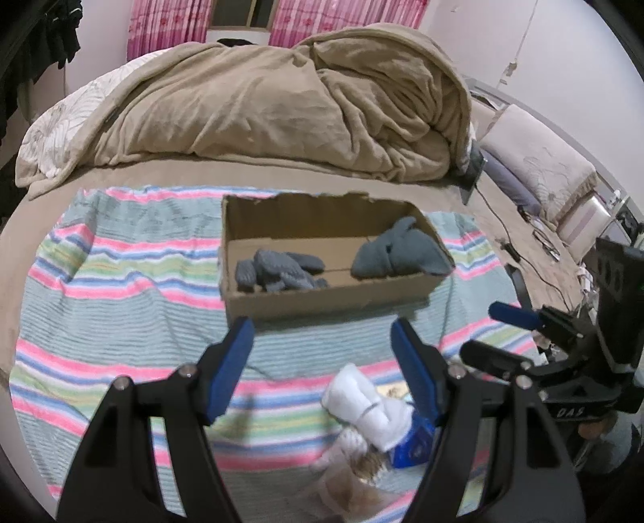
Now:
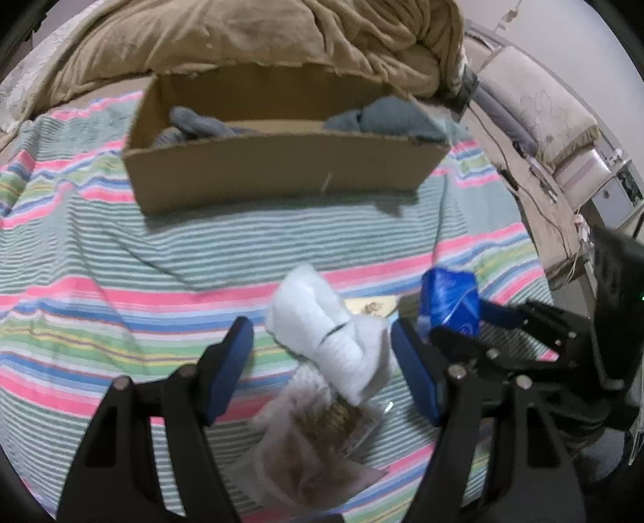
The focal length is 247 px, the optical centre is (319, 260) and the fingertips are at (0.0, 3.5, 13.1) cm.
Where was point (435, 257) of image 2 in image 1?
[441, 348]
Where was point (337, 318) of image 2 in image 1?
[373, 399]
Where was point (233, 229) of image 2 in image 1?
[300, 340]
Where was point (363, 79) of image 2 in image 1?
[391, 202]
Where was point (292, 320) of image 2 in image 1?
[342, 400]
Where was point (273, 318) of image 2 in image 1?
[328, 399]
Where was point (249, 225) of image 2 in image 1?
[312, 336]
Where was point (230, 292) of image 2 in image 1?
[298, 381]
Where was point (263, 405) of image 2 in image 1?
[322, 454]
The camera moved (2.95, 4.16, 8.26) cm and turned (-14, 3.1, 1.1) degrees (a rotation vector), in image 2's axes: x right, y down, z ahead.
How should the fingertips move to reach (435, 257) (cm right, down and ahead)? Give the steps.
Match in image 1: (441, 348)
Lens distortion: too large to triangulate
Depth by eye: about 21.4 cm
Right of the camera: about 10.9 cm
Down from the camera: about -0.3 cm
Offset = (right, down, depth) - fingertips = (10.9, -0.3, 21.4) - (0.0, 3.5, 13.1) = (10.9, -3.8, 8.3) cm
Between the fingers? no
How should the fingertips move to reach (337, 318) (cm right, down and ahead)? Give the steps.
Match in image 1: (373, 399)
Lens distortion: too large to triangulate
Depth by eye: about 13.9 cm
Right of the camera = (x - centre x) * depth / focal length = (337 - 319) * 13.9 / 247 = 1.0 cm
Down from the camera = (y - centre y) * depth / focal length = (318 - 260) * 13.9 / 247 = 3.3 cm
Offset = (right, down, depth) - fingertips = (1.0, 3.3, 13.9) - (0.0, 3.5, 13.1) = (1.0, -0.2, 0.8) cm
Between the fingers? maybe
